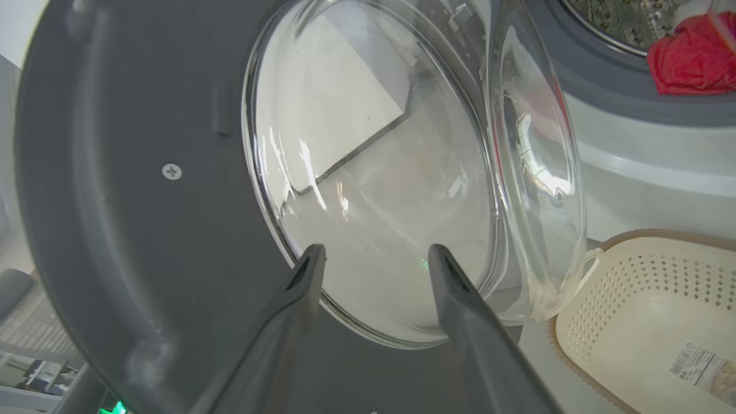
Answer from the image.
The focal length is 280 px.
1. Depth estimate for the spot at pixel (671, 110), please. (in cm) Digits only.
27.4
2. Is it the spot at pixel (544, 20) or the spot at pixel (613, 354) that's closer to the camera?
spot at pixel (544, 20)
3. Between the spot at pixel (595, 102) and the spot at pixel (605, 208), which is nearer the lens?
spot at pixel (595, 102)
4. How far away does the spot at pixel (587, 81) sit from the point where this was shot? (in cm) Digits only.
30.4
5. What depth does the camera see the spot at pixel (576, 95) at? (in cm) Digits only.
32.1
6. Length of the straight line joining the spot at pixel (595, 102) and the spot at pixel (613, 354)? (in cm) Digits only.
36.3
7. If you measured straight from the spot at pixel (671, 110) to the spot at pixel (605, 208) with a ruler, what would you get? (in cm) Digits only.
17.6
